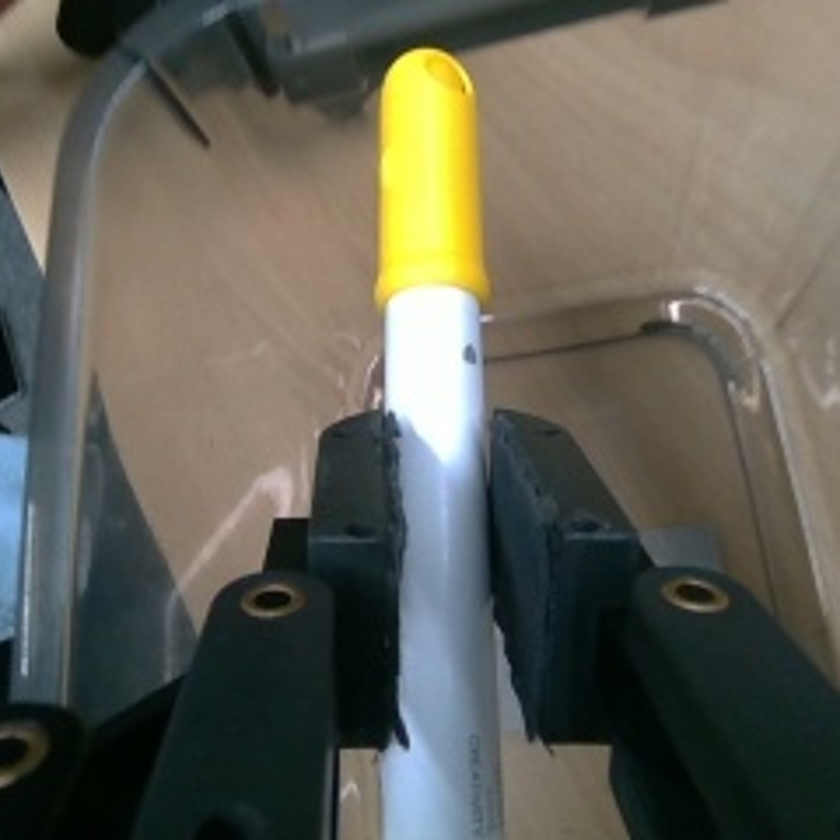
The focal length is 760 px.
How wide do my fingers need to spread to hold the yellow cap?
(1) 29 mm
(2) 15 mm
-> (2) 15 mm
Report the depth value at the yellow cap.
(1) 50 mm
(2) 102 mm
(3) 25 mm
-> (2) 102 mm
